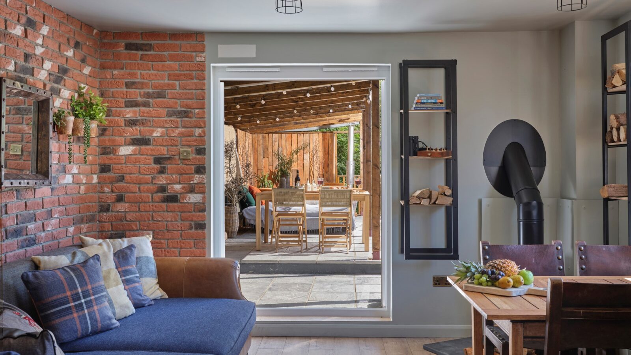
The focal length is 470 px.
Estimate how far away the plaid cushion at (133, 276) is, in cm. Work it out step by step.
Edge pixels: (123, 248), (142, 307)
Physical size ≈ 37.6 cm
Size in the image = √((142 − 123)² + (307 − 248)²) = 62 px
Distance = focal length × physical size ÷ size in the image = 470 × 37.6 ÷ 62 = 285.0 cm
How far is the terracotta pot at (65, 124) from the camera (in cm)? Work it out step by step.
Edge pixels: (66, 115), (66, 135)
Physical size ≈ 13.0 cm
Size in the image = 135 − 115 = 20 px
Distance = focal length × physical size ÷ size in the image = 470 × 13.0 ÷ 20 = 305.5 cm
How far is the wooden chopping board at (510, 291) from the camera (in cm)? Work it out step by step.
Edge pixels: (462, 289), (547, 291)
Physical size ≈ 39.6 cm
Size in the image = √((547 − 462)² + (291 − 289)²) = 85 px
Distance = focal length × physical size ÷ size in the image = 470 × 39.6 ÷ 85 = 219.0 cm
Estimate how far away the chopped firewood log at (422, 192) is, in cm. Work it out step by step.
Edge pixels: (412, 194), (430, 192)
Physical size ≈ 14.5 cm
Size in the image = √((430 − 412)² + (194 − 192)²) = 18 px
Distance = focal length × physical size ÷ size in the image = 470 × 14.5 ÷ 18 = 378.6 cm
